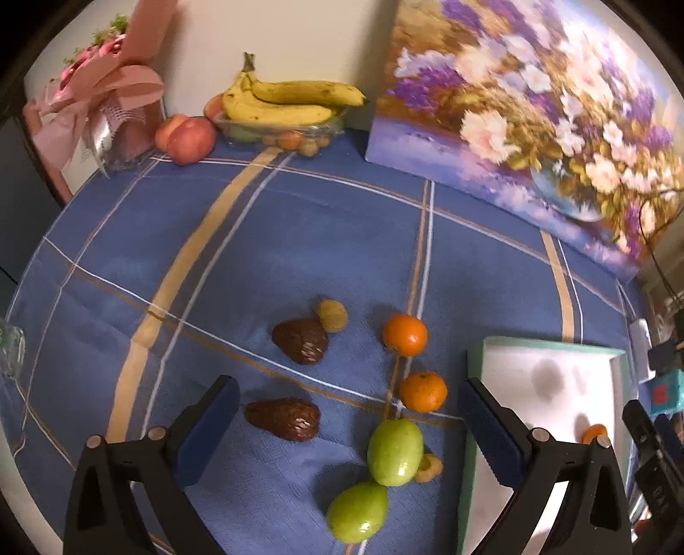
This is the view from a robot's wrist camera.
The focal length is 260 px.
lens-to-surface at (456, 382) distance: 0.21 meters.
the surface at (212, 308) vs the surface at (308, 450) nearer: The surface at (308, 450).
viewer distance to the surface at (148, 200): 0.27 meters.
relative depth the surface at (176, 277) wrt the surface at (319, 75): -0.07 meters.
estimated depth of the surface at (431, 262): 0.26 meters.
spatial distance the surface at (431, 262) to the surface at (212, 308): 0.22 meters.
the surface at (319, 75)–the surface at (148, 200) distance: 0.31 meters.
